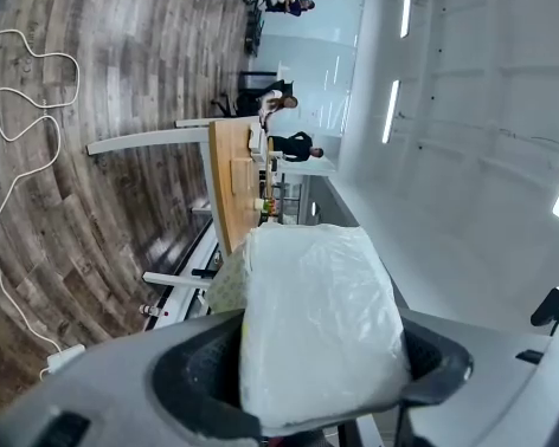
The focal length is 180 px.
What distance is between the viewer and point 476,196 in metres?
1.610

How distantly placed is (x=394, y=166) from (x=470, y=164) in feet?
6.407

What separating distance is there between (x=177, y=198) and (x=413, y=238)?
3101mm

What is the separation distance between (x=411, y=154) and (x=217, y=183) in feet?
13.047

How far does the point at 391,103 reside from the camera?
239.5 centimetres

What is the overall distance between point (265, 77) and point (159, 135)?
3681mm

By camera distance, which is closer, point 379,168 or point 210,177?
point 210,177

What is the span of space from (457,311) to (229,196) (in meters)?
2.312

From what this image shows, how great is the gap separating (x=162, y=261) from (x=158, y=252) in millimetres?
105

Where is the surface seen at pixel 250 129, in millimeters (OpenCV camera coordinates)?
(-207, -616, 1111)

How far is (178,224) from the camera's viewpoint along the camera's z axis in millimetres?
1642

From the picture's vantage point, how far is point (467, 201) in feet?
5.850

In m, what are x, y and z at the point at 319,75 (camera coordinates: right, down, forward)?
(0.729, -3.279, 3.169)

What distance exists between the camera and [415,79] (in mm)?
2435

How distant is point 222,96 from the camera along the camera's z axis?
2.291 meters

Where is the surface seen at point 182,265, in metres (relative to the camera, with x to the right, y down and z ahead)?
(-0.945, 0.402, 1.673)

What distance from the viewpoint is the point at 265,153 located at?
4.639 ft

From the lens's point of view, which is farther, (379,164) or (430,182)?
(379,164)

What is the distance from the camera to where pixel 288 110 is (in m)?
3.673

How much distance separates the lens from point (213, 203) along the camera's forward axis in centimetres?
78.0

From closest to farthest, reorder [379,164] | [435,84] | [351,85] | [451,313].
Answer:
[451,313], [435,84], [351,85], [379,164]

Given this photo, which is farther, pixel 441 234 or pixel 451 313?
pixel 441 234

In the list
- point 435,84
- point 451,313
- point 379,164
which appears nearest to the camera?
point 451,313
